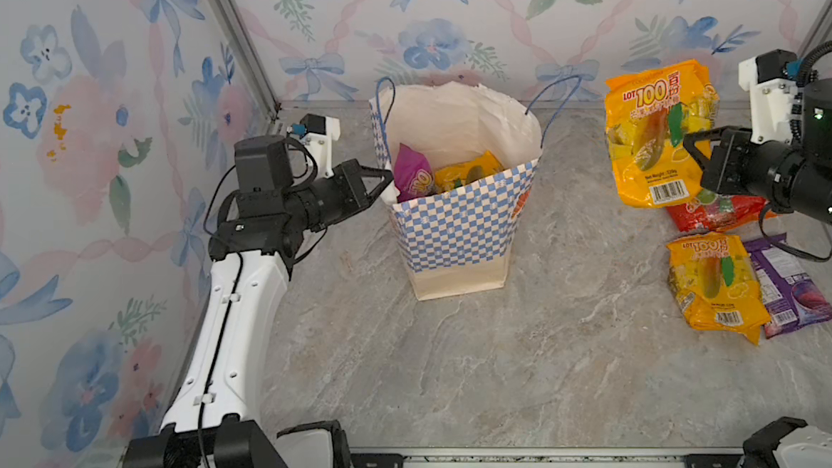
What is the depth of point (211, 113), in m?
1.032
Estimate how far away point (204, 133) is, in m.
1.007
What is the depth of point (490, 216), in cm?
80.8
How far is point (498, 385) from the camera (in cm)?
84.5
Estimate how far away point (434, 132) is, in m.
0.992
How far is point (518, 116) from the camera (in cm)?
87.8
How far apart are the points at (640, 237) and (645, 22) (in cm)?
44.7
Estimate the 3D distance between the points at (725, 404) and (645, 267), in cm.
25.0
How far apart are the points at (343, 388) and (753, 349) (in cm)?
66.9
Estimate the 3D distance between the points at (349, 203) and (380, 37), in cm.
55.1
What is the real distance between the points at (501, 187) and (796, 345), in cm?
56.9
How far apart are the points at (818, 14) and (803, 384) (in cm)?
70.8
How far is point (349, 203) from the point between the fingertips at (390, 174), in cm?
10.7
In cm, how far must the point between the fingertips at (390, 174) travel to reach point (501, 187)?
16.6
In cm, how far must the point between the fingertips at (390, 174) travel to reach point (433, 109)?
19.6
